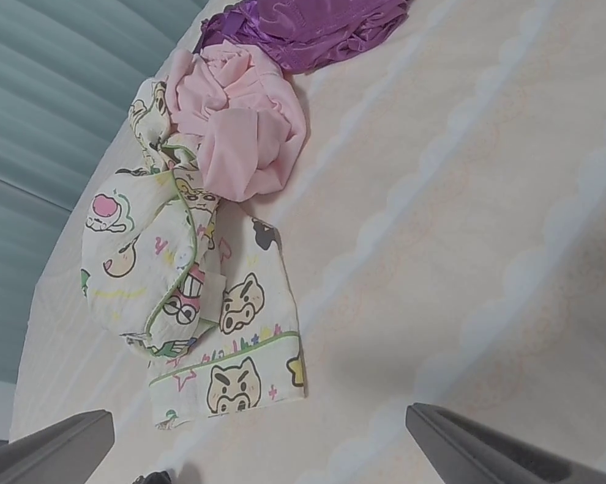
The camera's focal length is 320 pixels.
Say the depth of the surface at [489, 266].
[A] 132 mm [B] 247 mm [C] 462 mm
[A]
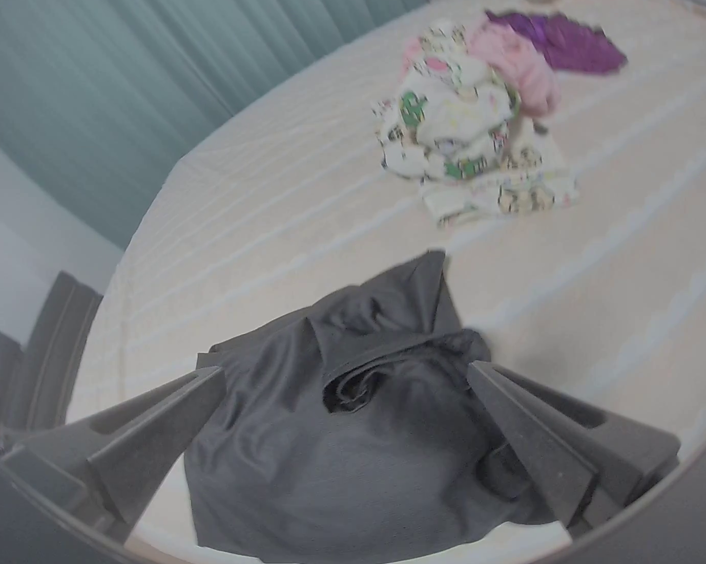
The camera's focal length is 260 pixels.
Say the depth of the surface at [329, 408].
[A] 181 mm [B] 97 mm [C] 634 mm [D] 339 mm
[A]
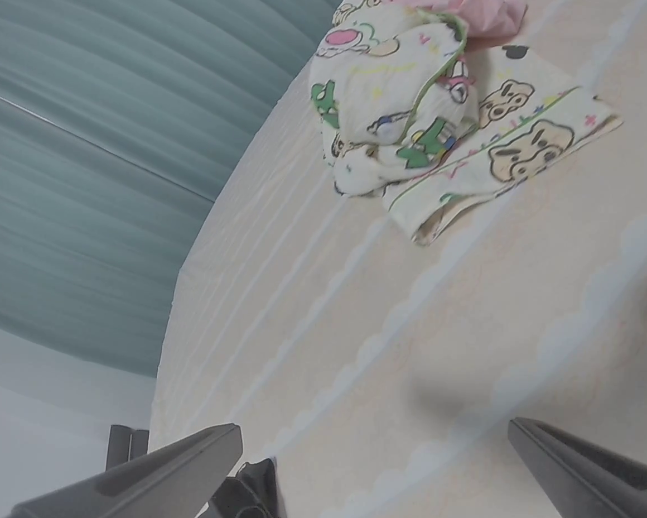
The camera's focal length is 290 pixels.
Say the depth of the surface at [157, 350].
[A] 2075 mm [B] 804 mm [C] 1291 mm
[A]
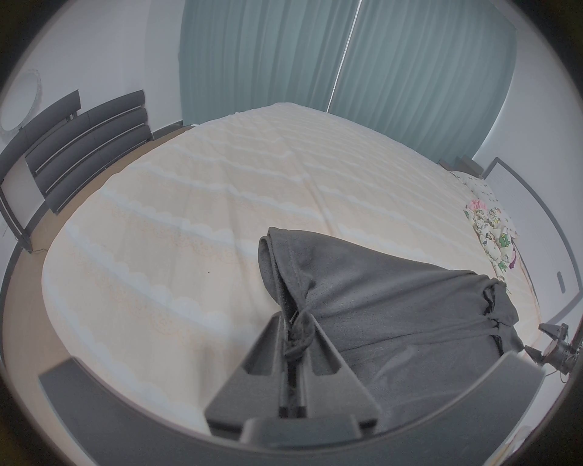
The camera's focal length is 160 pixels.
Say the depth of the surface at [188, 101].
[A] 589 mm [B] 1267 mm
[B]
